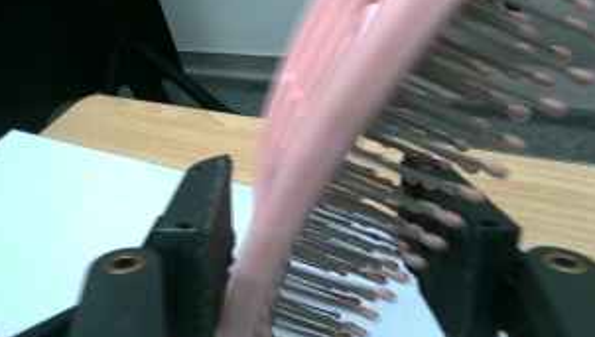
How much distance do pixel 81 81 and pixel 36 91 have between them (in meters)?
0.173

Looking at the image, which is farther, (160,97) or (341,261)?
(160,97)

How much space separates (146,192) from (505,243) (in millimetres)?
302

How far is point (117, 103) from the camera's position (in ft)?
1.561

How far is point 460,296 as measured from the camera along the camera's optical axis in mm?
78

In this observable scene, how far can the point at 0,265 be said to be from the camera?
1.001 feet

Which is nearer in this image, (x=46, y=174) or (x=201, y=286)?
(x=201, y=286)

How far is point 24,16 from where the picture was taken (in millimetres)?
1225

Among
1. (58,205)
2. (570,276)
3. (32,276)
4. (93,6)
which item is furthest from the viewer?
(93,6)

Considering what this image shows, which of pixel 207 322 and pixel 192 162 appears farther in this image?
pixel 192 162

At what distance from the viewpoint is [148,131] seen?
42.4 centimetres

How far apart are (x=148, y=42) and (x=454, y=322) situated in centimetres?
142.6

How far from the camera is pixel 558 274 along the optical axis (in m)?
0.068

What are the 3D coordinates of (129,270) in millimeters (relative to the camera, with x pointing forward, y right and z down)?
(66, -26, 16)

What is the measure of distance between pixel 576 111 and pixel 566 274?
54.16 inches

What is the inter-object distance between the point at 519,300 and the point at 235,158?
1.030ft

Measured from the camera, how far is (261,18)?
55.48 inches

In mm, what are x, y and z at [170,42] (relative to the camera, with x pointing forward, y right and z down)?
(1317, -398, -395)

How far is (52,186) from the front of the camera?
361 mm

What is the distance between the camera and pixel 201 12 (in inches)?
58.14

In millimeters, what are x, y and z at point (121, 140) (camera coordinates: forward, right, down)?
(420, -176, -28)

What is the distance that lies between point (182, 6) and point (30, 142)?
3.975ft

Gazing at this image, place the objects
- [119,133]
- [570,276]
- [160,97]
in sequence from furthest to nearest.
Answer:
[160,97], [119,133], [570,276]
